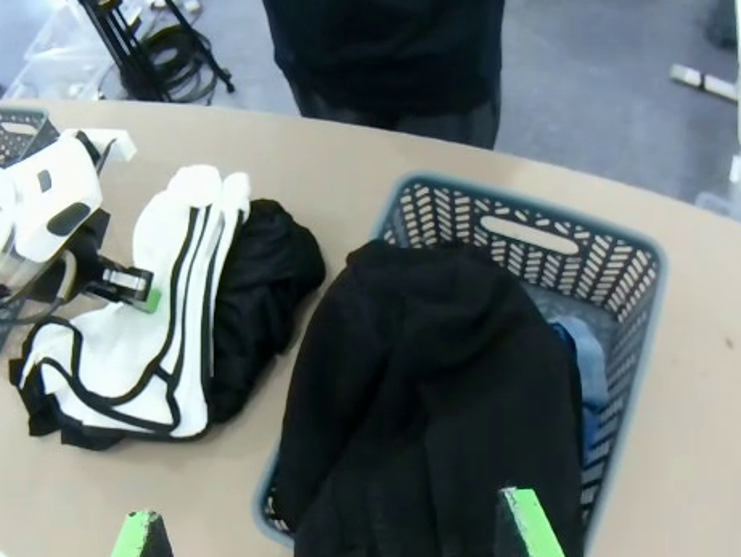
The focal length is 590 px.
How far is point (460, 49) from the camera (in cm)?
61.7
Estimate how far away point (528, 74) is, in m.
1.674
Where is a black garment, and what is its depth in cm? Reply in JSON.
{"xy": [436, 390], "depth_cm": 34.7}
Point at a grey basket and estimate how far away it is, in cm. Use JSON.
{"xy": [0, 134], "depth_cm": 67.1}
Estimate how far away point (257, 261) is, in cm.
51.7
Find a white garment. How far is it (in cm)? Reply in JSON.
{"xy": [122, 367], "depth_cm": 51.4}
